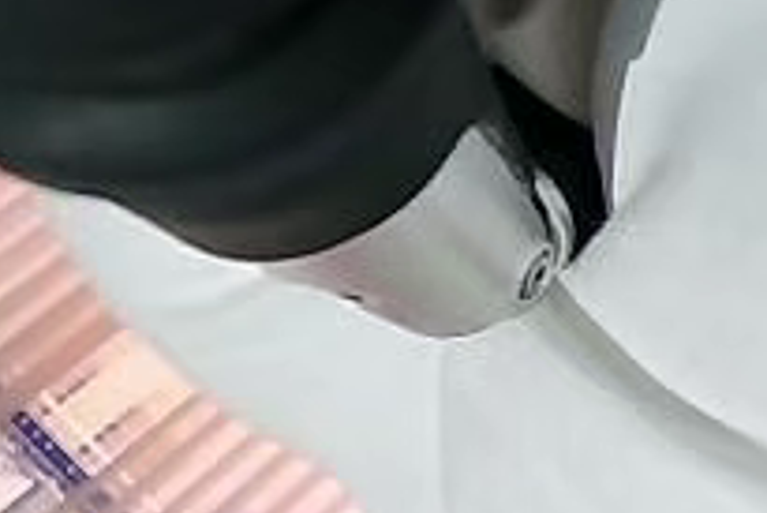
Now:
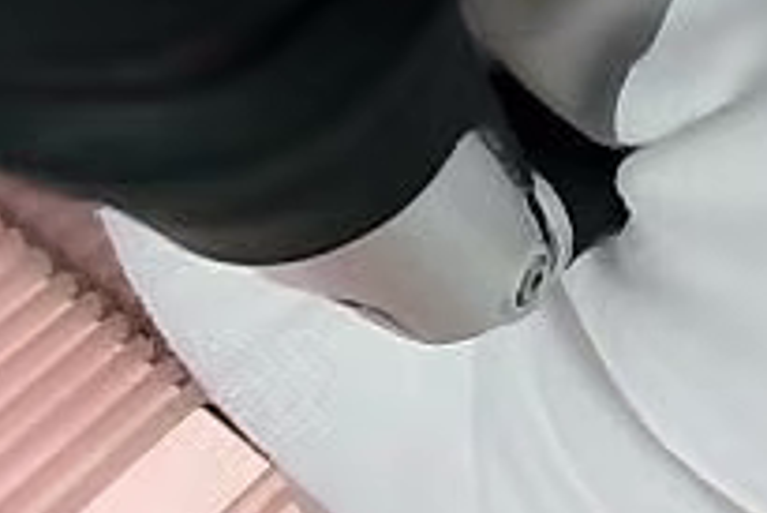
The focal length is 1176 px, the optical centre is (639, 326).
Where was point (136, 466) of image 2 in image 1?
hidden
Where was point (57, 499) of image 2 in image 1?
hidden
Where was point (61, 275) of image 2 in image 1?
hidden
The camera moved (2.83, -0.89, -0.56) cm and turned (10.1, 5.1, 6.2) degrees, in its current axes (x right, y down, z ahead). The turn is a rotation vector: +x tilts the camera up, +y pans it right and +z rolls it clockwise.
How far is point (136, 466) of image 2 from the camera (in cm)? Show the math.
Same point in image 1: hidden, so can't triangulate
Depth by eye ≈ 112.5 cm
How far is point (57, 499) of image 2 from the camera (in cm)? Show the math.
Same point in image 1: hidden, so can't triangulate
Depth by eye ≈ 109.0 cm
